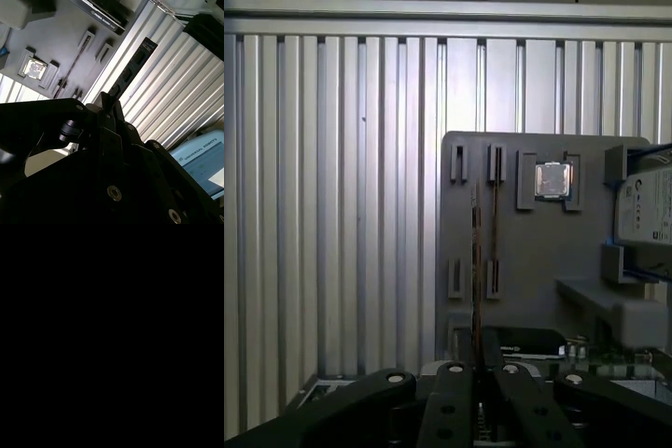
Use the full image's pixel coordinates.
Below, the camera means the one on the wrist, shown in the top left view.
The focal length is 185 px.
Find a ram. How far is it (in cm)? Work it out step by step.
Position in the image: (134, 65)
Opposite edges: (113, 96), (151, 41)
Size in the image = √((151 - 113)² + (96 - 41)²) = 67 px
Real size ≈ 5.0 cm
Distance = focal length × real size / size in the image = 185 × 5.0 / 67 = 13.8 cm
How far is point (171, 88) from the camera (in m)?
0.368
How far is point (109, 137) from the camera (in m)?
0.093
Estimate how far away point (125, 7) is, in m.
0.297
